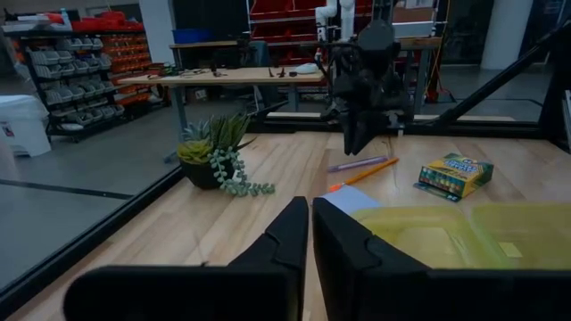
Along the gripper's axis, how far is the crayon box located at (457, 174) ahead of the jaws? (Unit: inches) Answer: 12.6
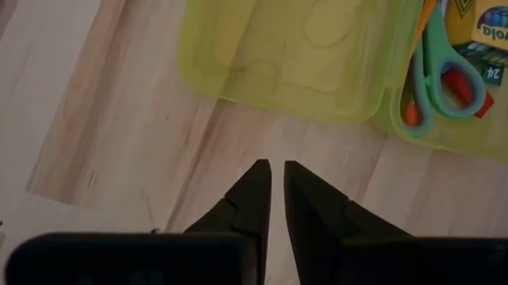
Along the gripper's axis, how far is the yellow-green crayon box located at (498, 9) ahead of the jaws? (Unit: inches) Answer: 5.7
